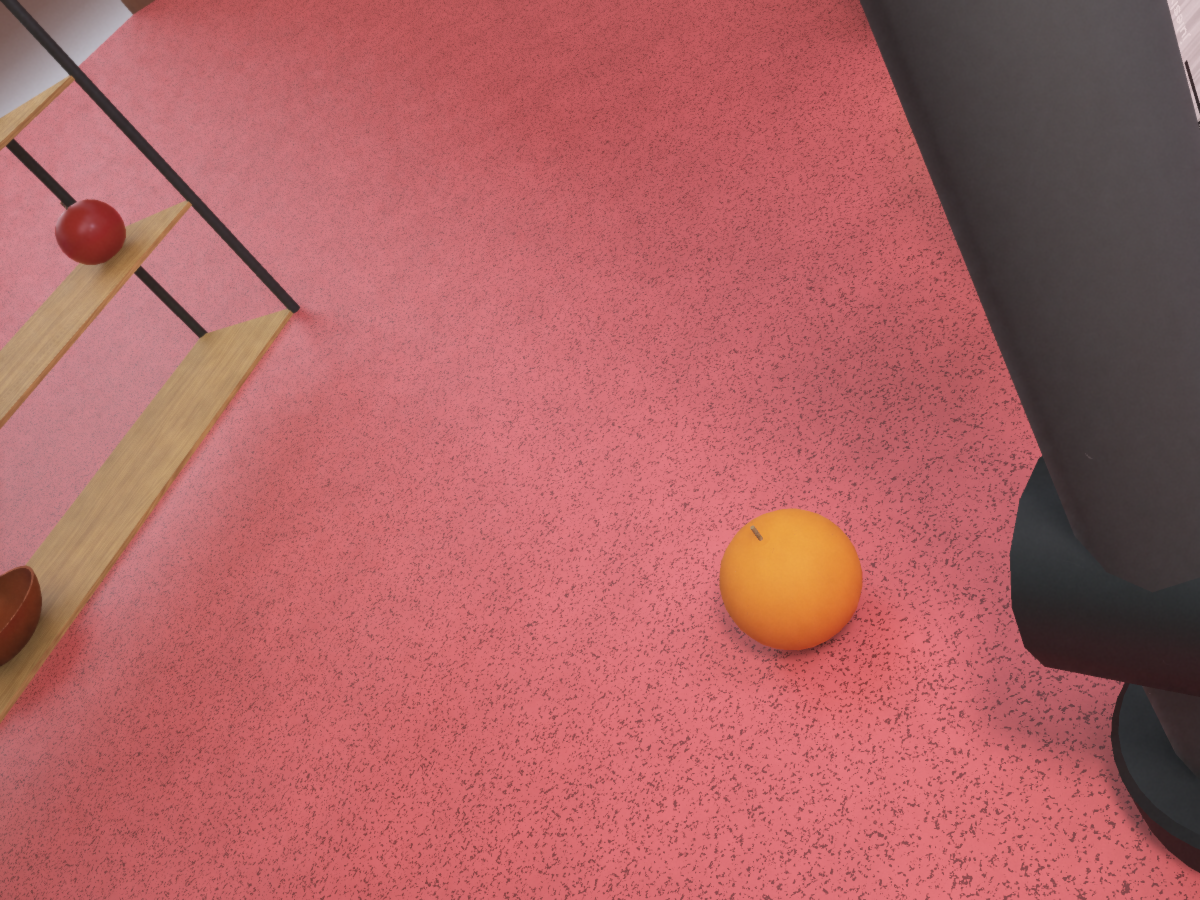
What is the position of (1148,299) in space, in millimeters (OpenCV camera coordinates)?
(141, -39, 299)

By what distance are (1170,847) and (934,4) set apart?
0.36 m

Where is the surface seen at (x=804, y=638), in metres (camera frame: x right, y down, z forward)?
(0.107, 0.099, 0.609)

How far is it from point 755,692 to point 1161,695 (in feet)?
0.85

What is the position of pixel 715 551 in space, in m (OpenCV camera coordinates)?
(0.073, 0.064, 0.736)

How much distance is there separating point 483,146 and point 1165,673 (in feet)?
4.11

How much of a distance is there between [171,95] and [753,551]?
2.96 m

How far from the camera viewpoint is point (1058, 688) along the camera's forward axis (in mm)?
544

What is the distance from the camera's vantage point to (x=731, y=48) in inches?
49.92

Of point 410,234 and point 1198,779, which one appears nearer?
point 1198,779

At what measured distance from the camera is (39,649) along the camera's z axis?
1.17 meters

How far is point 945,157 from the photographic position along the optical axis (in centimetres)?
29.3

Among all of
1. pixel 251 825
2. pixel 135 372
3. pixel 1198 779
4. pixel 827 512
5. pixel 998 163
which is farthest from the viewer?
pixel 135 372

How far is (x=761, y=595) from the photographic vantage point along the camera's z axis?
60.3 cm

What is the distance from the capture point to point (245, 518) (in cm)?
113.4

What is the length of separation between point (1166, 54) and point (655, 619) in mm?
502

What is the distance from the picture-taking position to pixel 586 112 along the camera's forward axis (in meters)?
1.37

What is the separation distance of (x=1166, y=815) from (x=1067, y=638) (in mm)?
109

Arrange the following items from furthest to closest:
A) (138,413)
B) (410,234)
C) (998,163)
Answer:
(138,413)
(410,234)
(998,163)

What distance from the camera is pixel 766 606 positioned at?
23.71 inches

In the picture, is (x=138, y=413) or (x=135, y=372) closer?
(x=138, y=413)

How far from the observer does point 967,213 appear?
302mm

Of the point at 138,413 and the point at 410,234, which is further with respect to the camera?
the point at 138,413
